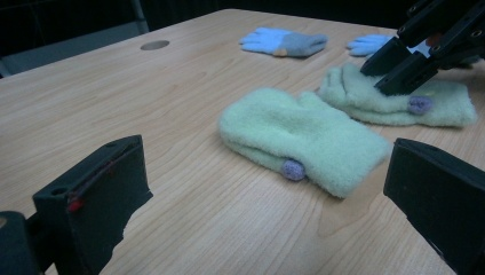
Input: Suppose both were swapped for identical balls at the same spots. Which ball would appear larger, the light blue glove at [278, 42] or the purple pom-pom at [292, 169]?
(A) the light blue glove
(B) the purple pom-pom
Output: B
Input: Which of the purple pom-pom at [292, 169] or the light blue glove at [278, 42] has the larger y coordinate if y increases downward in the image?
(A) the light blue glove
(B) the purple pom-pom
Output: B
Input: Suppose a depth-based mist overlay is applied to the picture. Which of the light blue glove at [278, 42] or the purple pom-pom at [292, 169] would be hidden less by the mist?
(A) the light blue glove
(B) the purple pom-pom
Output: B
